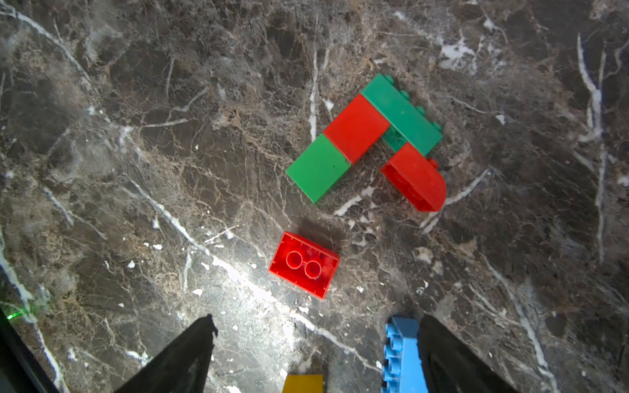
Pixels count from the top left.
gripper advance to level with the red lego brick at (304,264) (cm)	7
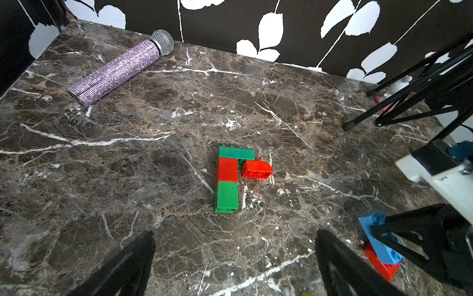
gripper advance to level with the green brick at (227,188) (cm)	14
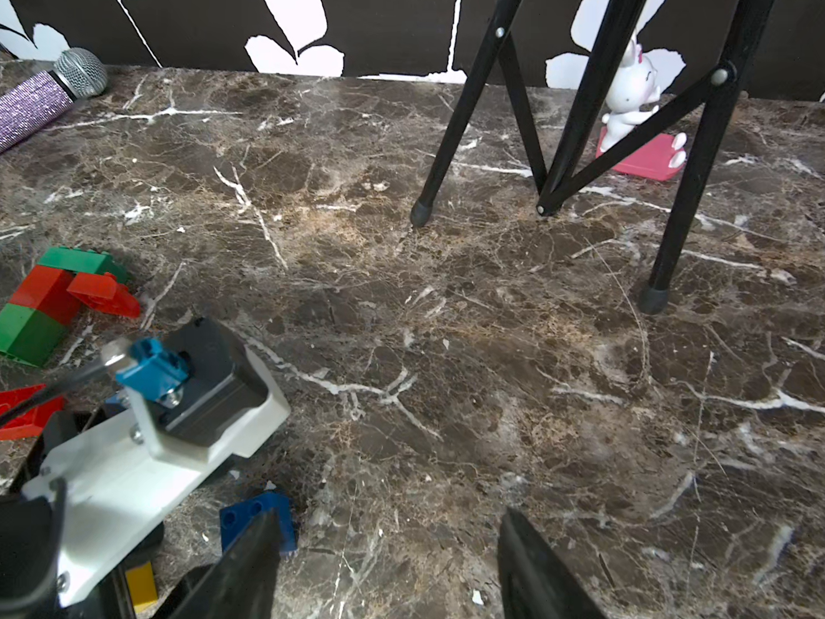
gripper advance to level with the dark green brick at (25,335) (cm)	21
